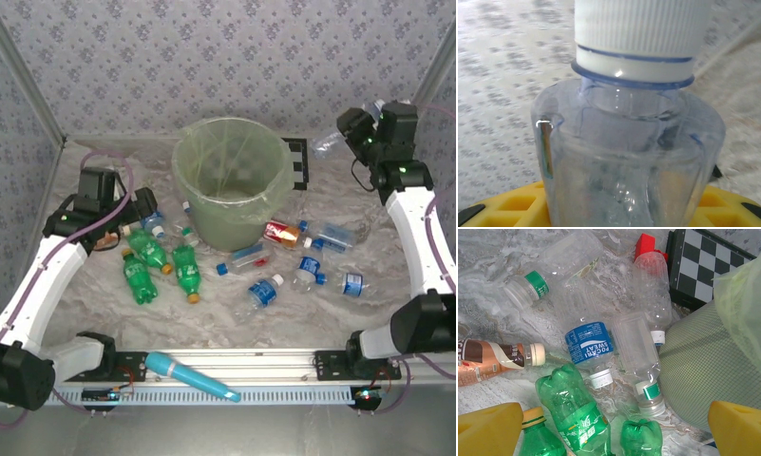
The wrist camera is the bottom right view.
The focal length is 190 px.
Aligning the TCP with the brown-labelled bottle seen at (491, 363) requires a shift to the left.
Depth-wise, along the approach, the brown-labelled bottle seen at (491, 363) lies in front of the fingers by 12 cm.
